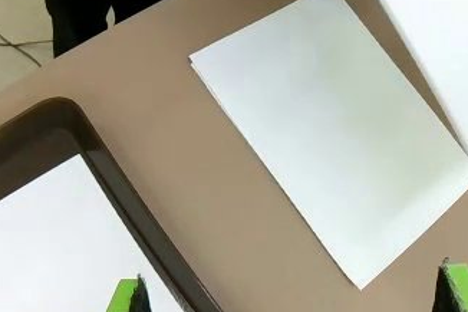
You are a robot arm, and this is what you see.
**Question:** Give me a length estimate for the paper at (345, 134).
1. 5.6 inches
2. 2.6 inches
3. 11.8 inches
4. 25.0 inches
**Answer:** 3

